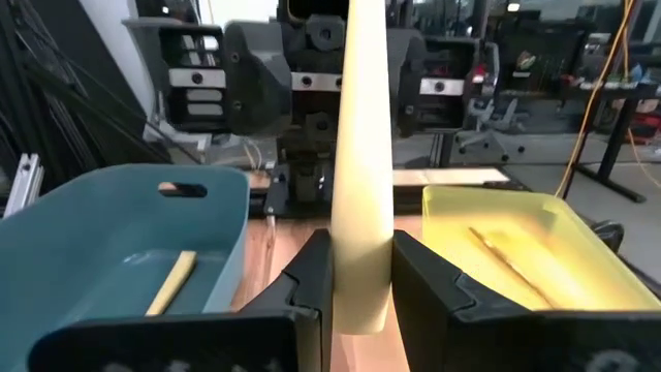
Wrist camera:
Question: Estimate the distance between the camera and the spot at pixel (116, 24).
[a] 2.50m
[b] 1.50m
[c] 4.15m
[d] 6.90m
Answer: a

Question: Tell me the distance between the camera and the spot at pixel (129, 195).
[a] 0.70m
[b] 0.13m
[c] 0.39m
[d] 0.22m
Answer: c

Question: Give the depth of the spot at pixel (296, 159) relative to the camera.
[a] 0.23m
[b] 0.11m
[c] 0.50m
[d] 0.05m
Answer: c

